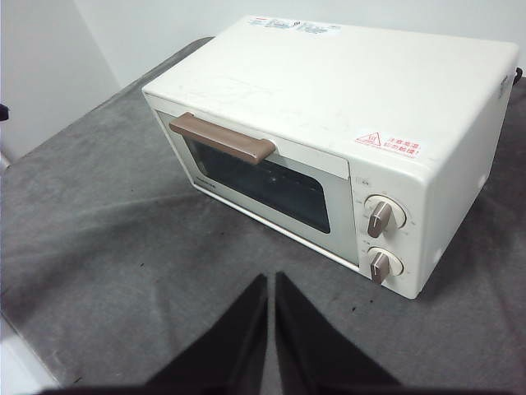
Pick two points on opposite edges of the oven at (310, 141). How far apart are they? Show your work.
Actual size ≈ 27.7 cm
Edge pixels: (267, 225), (369, 28)
Size in pixels = sqrt((369 - 267)^2 + (225 - 28)^2) = 222 px
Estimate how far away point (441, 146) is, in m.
0.282
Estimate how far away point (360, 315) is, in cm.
41.7
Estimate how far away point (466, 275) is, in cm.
42.2
